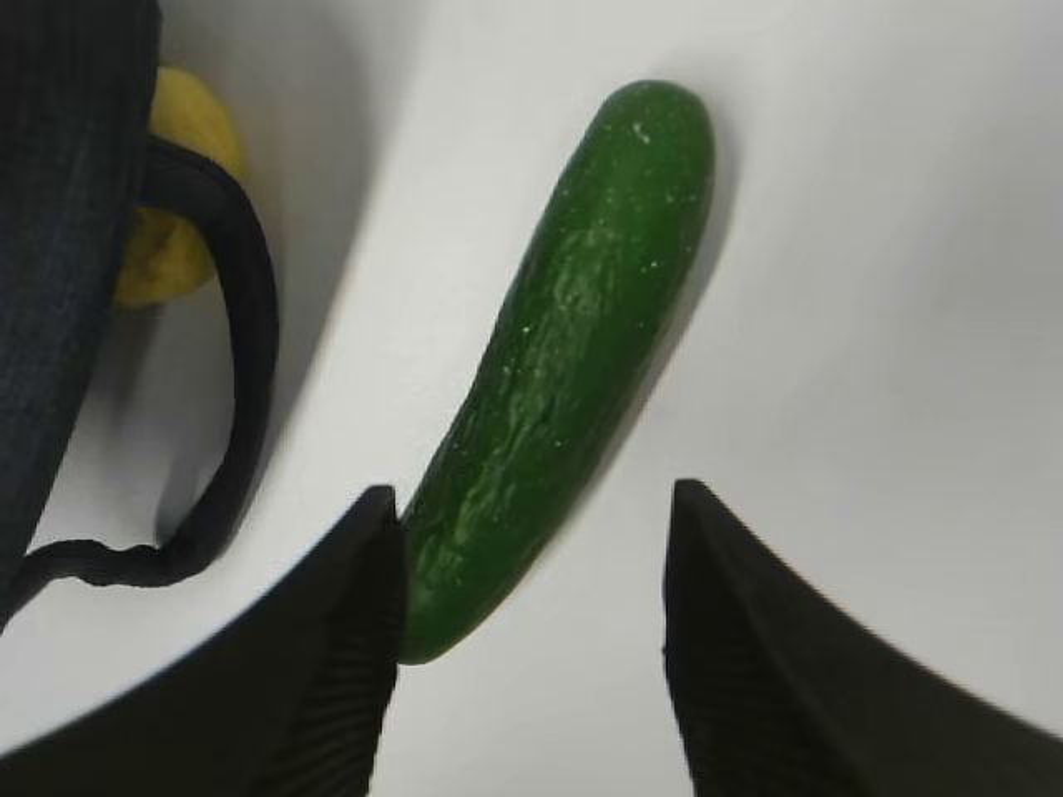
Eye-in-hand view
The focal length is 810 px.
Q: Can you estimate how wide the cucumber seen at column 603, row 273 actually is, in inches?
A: I'd estimate 1.6in.
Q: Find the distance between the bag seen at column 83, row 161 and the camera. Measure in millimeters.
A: I'd estimate 154mm.
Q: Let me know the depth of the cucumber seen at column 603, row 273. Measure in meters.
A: About 0.204m.
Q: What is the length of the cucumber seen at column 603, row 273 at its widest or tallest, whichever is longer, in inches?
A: My estimate is 6.8in.
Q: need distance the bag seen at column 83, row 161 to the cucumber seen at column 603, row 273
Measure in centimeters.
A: About 11.4cm apart.
